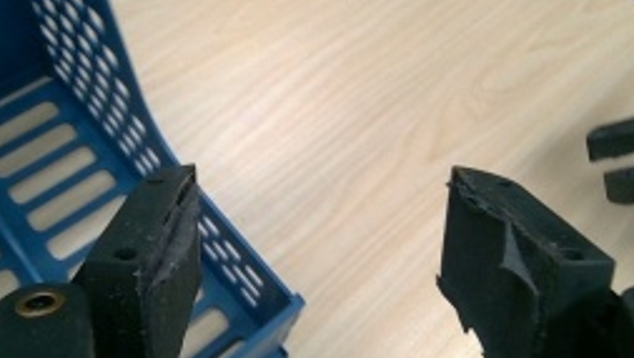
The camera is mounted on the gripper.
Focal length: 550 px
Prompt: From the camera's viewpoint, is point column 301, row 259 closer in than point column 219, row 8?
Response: Yes.

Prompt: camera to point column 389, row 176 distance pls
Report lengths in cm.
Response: 39.2 centimetres.

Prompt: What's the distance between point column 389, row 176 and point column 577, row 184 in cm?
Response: 14.3 centimetres.

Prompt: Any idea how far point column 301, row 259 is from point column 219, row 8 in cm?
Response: 22.7 centimetres.

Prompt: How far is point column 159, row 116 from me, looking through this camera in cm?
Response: 38.5 centimetres.

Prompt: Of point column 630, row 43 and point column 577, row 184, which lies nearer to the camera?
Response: Point column 577, row 184.

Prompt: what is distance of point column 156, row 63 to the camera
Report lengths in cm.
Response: 40.7 centimetres.

